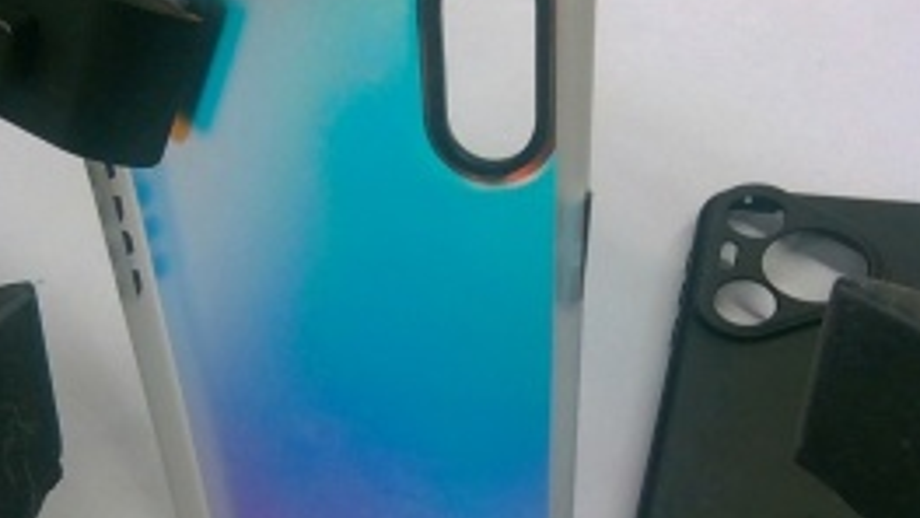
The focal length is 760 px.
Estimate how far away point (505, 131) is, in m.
0.322
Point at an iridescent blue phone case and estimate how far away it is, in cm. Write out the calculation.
Pixel: (369, 362)
Edge pixels: (127, 318), (578, 318)
Span in pixels = 578 - 127 = 451 px
Actual span ≈ 7.8 cm
Distance = focal length · actual span / span in pixels = 760 · 7.8 / 451 = 13.1 cm
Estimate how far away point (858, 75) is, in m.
0.289
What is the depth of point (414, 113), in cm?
10.7
